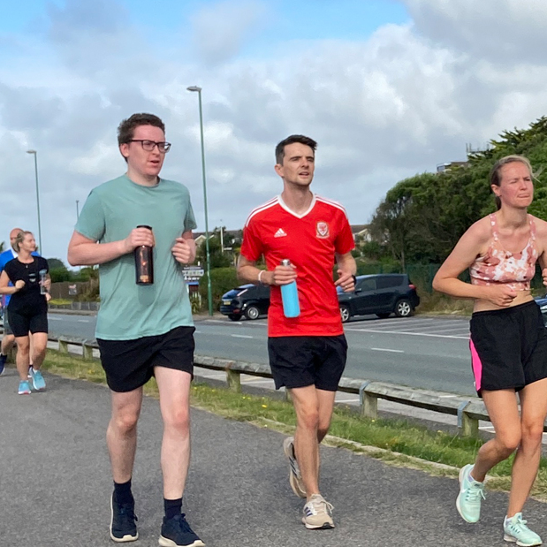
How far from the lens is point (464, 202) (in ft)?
143

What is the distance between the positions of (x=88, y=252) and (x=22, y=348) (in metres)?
7.49

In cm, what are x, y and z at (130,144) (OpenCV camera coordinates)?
(-65, -59, 522)

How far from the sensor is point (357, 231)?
59107 mm

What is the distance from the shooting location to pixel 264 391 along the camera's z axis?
13.1 meters

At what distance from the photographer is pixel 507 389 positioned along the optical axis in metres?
5.05

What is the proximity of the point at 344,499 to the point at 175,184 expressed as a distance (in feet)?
6.55

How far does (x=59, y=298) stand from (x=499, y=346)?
3883 cm

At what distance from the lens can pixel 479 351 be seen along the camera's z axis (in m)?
5.14

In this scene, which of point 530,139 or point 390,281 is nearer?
point 390,281

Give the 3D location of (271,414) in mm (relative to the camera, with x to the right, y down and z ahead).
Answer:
(-15, 1185, 9761)

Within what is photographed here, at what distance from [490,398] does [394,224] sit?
43095mm

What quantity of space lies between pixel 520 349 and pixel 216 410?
211 inches

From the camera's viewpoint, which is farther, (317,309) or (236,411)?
(236,411)

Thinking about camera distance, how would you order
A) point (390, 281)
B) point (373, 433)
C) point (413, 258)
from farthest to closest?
point (413, 258) → point (390, 281) → point (373, 433)

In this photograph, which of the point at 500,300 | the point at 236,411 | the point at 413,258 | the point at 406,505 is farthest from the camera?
the point at 413,258

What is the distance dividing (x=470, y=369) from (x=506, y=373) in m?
12.4

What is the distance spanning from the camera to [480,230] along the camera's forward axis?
16.6 ft

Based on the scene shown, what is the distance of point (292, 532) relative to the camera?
545cm

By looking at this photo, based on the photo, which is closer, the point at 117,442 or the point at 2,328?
the point at 117,442

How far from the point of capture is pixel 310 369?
5.75 metres

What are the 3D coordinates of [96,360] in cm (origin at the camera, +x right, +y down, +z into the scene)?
(-269, 131, 1753)

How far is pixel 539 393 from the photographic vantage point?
5.07 meters
